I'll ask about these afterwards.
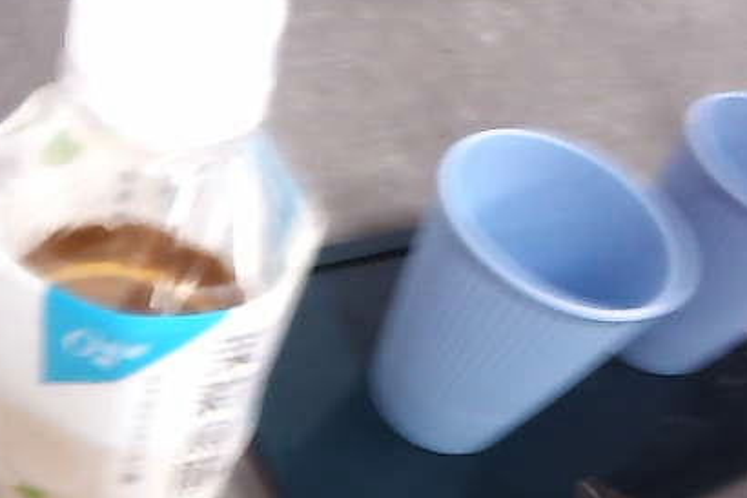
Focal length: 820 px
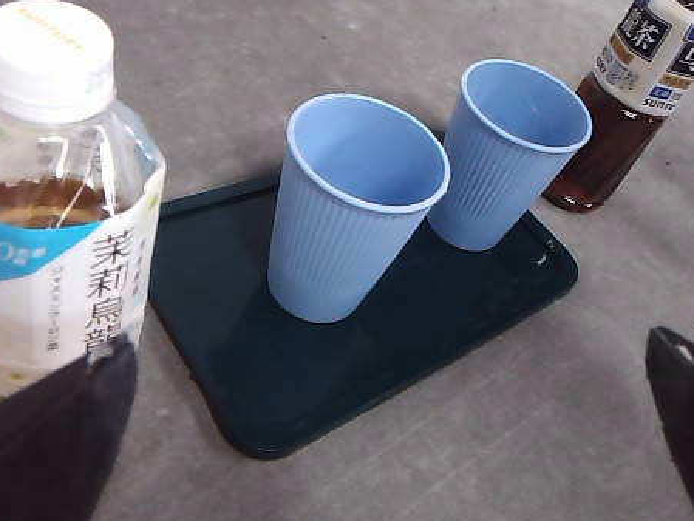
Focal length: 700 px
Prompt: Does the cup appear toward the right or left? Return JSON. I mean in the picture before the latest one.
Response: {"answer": "right"}

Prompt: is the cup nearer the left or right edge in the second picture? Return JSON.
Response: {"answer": "right"}

